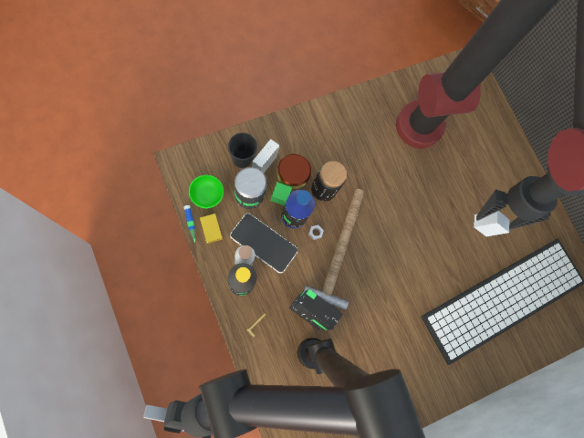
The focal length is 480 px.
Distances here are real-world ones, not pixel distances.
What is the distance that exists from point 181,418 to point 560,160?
2.243 ft

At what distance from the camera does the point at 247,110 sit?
1.974m

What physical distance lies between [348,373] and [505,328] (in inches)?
31.81

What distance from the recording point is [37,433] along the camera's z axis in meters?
0.815

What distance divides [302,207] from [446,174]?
0.459 m

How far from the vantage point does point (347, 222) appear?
3.945 ft

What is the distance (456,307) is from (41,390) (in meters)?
0.927

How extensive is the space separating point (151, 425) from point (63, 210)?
0.840 metres

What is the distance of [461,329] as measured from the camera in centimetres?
118.1

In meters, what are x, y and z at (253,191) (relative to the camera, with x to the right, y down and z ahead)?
(-0.089, -0.064, 1.101)

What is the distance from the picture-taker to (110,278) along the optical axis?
5.764ft

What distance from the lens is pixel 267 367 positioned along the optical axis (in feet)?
3.681

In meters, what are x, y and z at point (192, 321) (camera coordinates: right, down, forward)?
(-0.365, 0.374, 1.757)

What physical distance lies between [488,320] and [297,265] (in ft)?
1.613

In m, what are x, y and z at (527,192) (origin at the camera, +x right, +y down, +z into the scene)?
(0.430, -0.049, 0.885)

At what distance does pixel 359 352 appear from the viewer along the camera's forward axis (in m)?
1.155

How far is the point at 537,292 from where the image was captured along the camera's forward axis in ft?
4.027

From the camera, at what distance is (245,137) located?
46.05 inches
